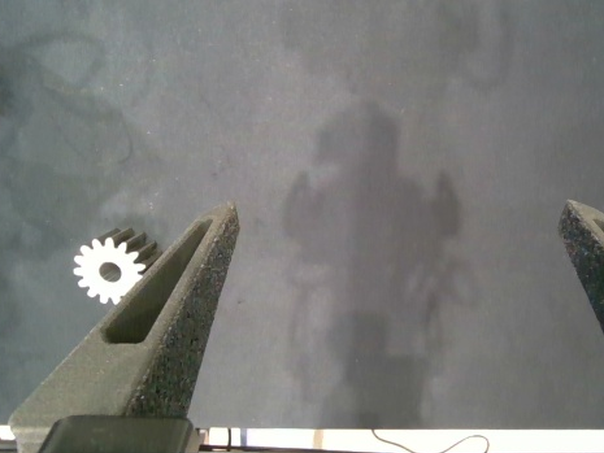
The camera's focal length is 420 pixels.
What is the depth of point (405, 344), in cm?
35.4
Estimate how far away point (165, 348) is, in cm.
7.8
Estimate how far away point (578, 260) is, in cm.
11.6
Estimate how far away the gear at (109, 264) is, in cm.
29.8
